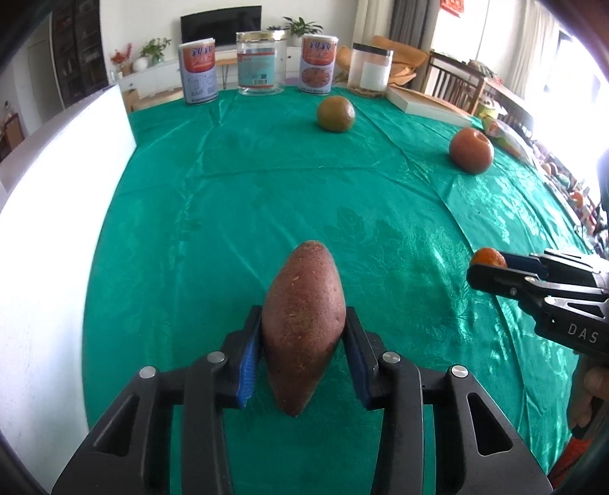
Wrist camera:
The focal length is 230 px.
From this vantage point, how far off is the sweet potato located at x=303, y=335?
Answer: I'd say 3 inches.
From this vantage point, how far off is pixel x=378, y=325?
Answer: I'd say 5 inches.
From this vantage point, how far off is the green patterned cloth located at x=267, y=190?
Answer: I'd say 7 inches.
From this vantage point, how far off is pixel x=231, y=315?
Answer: I'd say 5 inches.
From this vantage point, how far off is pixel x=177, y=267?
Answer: I'd say 6 inches.
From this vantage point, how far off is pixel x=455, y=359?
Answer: I'd say 5 inches.
